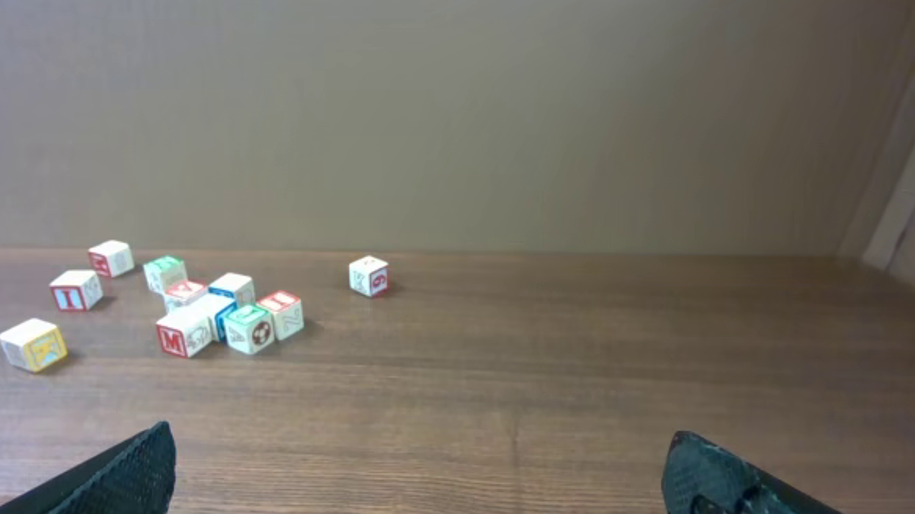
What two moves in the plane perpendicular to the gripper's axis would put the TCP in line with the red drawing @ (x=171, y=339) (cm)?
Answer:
You'd move 21.4 cm left and 16.2 cm down.
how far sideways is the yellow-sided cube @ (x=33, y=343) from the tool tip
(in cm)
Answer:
31.5 cm left, more or less.
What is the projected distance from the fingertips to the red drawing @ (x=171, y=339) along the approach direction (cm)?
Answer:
29.4 cm more.
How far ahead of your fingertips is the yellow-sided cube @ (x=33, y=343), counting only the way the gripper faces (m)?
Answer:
Looks like 0.272 m.
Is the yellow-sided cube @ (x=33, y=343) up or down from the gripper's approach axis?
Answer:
It's down in the gripper's frame.
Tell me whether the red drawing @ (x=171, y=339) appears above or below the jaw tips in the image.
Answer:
The red drawing @ (x=171, y=339) appears above the jaw tips in the image.
